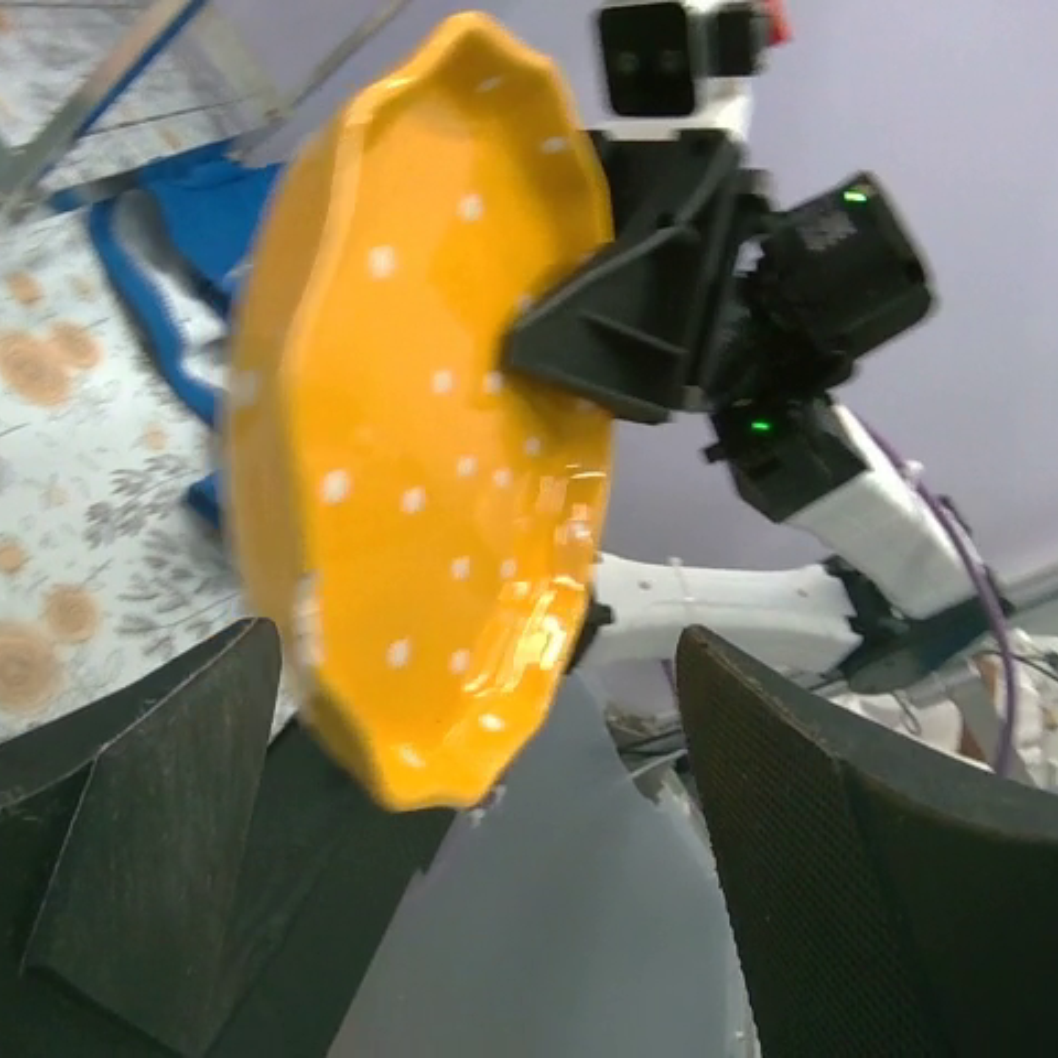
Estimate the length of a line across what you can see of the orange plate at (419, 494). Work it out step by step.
True size ≈ 16.1 cm
Opposite edges: (415, 808), (422, 47)
Size in pixels = √((422 − 415)² + (808 − 47)²) = 761 px
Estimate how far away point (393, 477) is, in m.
0.207
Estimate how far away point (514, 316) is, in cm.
25.6
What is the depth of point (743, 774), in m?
0.109
